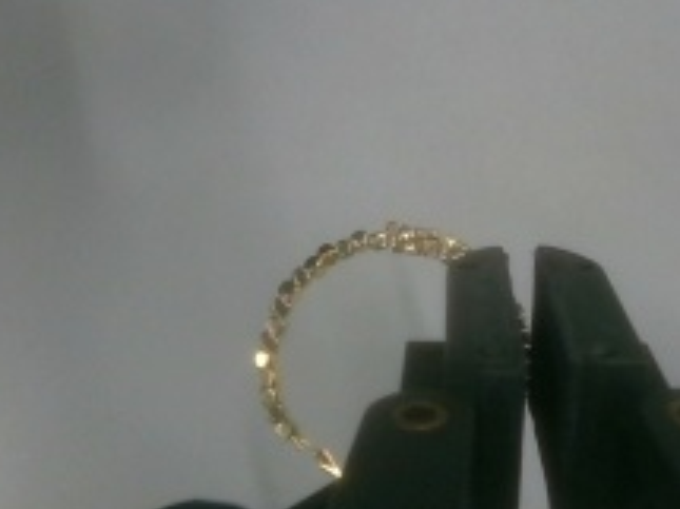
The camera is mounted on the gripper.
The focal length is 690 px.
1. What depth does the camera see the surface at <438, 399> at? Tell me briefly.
The surface at <438, 399> is at a depth of 7.2 cm.
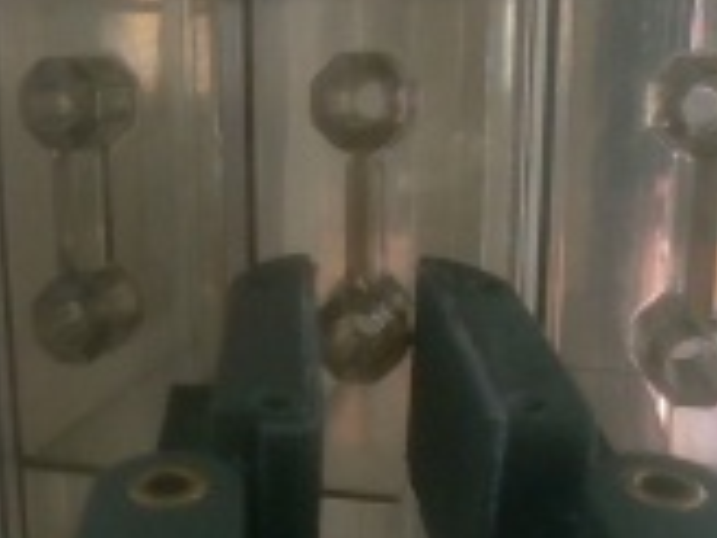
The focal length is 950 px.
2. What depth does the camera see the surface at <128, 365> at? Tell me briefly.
The surface at <128, 365> is at a depth of 10.2 cm.
